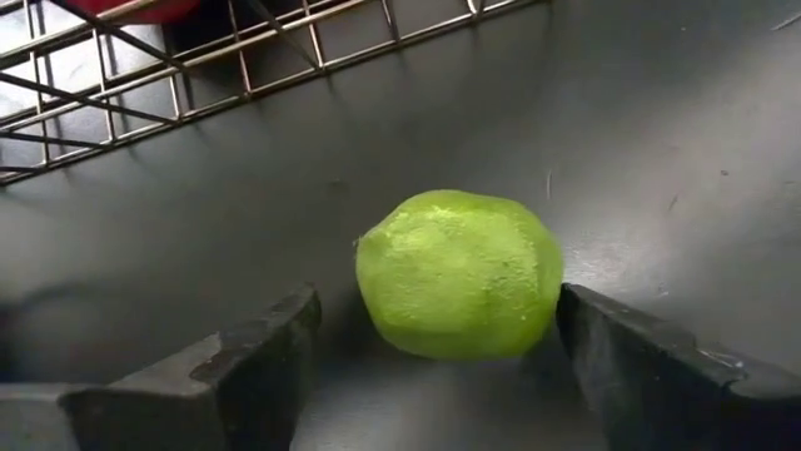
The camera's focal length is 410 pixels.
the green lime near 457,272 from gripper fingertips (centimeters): 2
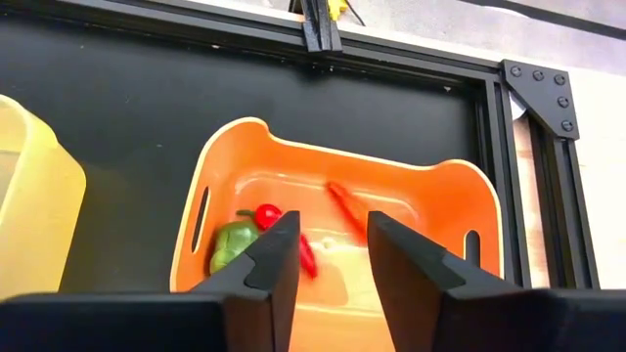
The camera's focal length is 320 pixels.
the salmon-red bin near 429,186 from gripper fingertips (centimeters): 11
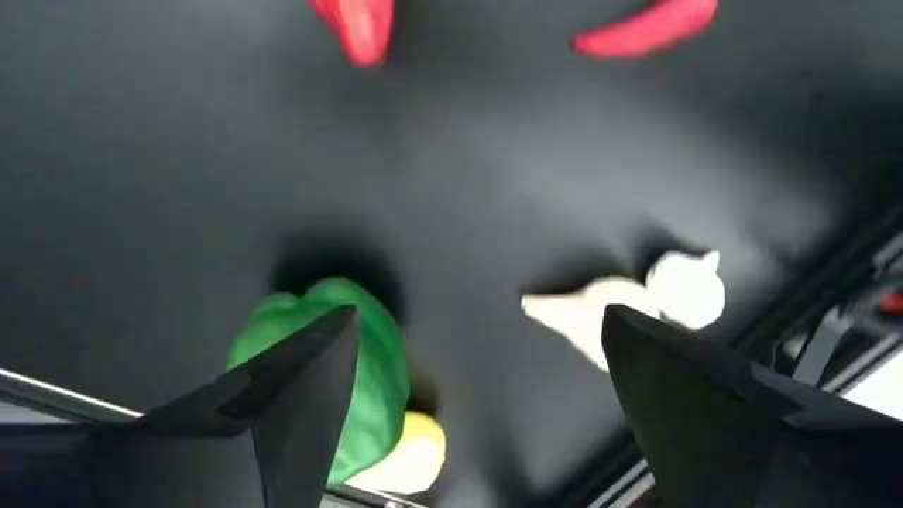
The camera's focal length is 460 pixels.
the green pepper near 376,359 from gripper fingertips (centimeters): 9
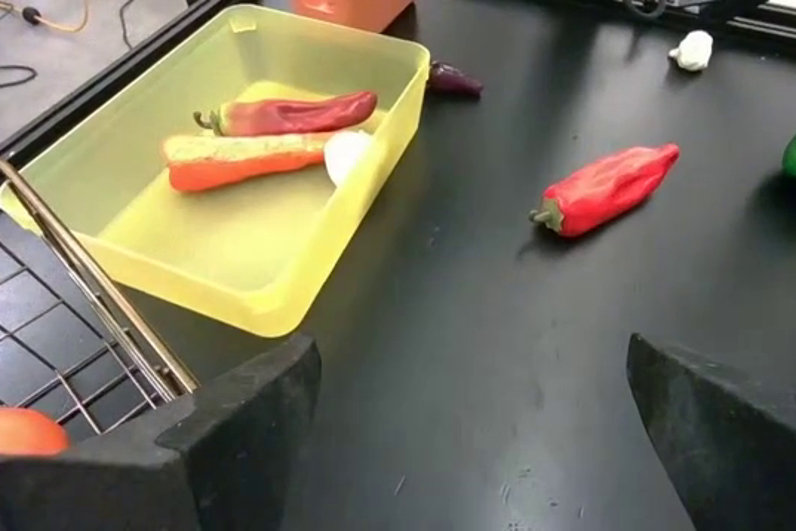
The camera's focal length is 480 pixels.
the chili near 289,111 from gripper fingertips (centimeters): 33
